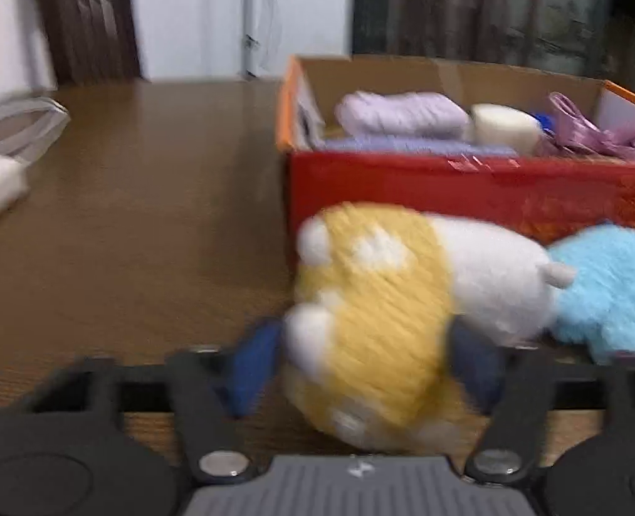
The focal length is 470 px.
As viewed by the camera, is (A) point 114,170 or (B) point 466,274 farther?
(A) point 114,170

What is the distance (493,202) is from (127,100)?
458 millimetres

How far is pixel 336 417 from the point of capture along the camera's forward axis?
137 millimetres

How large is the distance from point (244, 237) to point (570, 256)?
17.8 cm

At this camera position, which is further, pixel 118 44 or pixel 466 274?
pixel 118 44

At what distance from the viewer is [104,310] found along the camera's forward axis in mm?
216

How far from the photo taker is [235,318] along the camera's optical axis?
21.5 centimetres

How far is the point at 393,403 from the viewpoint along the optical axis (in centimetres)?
13.1

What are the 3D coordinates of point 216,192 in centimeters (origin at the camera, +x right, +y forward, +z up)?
(-7.0, 31.6, 4.4)

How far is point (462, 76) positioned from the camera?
0.395m

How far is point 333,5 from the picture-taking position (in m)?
1.639

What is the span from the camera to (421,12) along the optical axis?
1126 mm

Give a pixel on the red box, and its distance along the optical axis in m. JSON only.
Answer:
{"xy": [516, 195], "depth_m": 0.215}

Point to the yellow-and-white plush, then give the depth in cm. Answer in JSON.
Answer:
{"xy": [384, 296], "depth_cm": 15.3}

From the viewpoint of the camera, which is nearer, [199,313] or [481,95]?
[199,313]

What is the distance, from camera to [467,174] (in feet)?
0.681

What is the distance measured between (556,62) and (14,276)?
7.377ft

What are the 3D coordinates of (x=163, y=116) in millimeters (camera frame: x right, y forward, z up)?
(-162, 453, 143)

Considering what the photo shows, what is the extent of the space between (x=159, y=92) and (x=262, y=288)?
405mm
